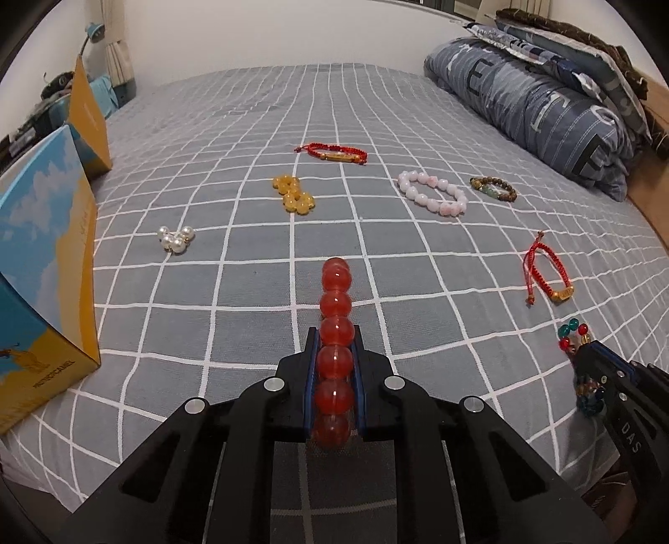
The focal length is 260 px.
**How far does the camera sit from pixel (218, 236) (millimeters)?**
182

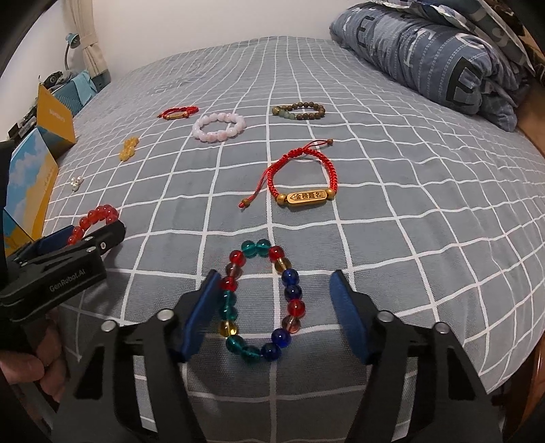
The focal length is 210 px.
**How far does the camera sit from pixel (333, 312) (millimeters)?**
103

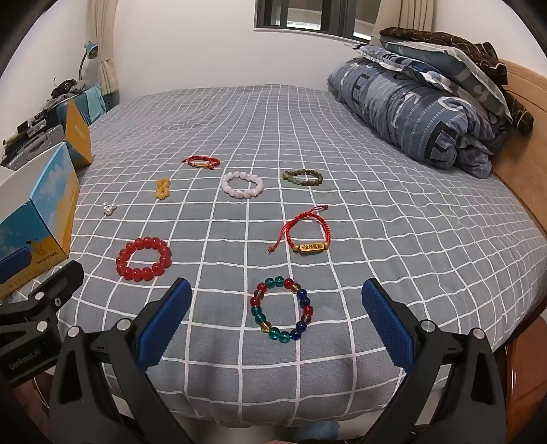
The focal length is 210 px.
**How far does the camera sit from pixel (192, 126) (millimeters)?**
628

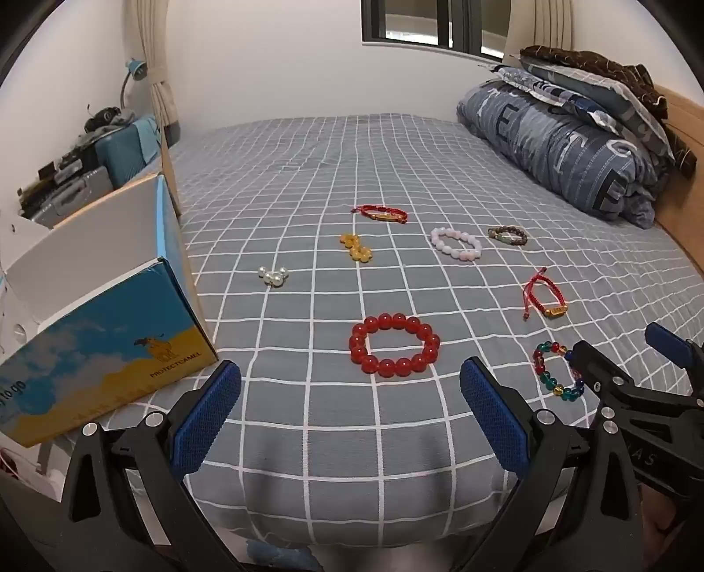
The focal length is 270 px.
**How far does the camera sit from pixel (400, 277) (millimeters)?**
295

